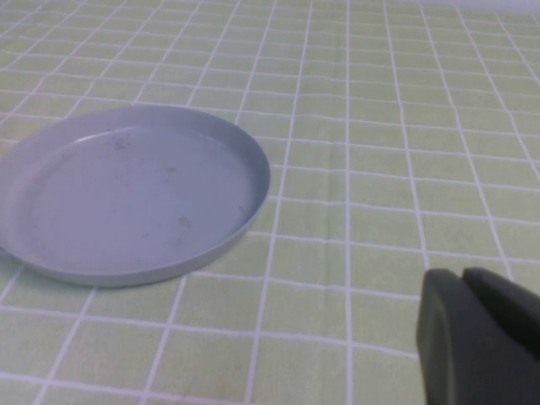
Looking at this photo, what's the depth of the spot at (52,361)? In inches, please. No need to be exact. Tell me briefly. The spot at (52,361) appears at a camera distance of 10 in.
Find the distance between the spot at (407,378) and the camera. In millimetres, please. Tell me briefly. In this image, the depth of the spot at (407,378) is roughly 261 mm.
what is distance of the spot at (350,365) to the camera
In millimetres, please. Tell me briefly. In camera coordinates, the spot at (350,365) has a depth of 265 mm.
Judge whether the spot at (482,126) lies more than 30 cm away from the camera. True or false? true
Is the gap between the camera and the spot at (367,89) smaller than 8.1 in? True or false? false
